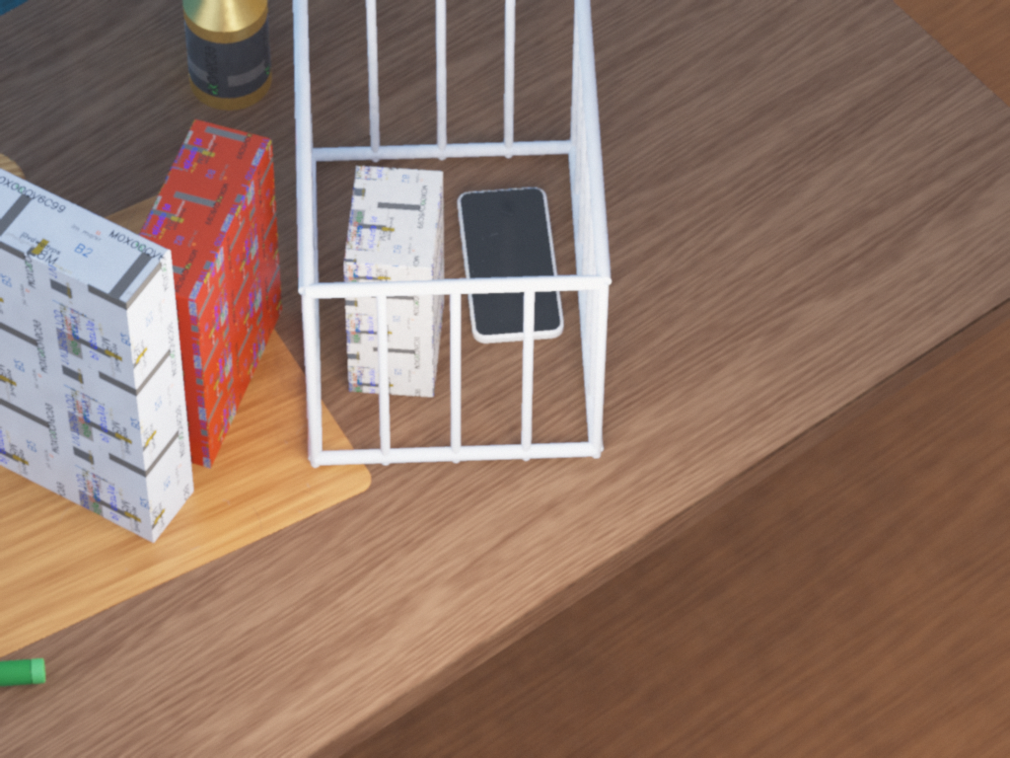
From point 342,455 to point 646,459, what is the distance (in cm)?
22.9

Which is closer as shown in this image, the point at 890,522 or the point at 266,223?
the point at 266,223

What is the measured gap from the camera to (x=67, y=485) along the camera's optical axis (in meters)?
2.99

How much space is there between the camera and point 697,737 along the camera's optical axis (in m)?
3.67

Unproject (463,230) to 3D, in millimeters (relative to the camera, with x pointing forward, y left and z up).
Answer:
(3151, 33, 116)

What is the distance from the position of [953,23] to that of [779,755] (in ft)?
2.97

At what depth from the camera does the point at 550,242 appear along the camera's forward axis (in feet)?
10.32

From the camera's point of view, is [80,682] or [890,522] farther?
[890,522]

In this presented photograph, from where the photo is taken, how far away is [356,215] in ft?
9.73

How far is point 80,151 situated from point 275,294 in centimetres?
23.6

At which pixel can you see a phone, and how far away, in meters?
[509, 250], 3.139 meters

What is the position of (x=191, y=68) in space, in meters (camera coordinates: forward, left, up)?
(3.216, 0.250, 0.248)

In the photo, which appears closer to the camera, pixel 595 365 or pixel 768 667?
pixel 595 365

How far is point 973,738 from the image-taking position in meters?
3.67

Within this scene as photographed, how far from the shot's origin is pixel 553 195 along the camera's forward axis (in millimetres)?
3183

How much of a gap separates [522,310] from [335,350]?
0.15 metres

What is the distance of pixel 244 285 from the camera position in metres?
2.98

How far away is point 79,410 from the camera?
2896 mm
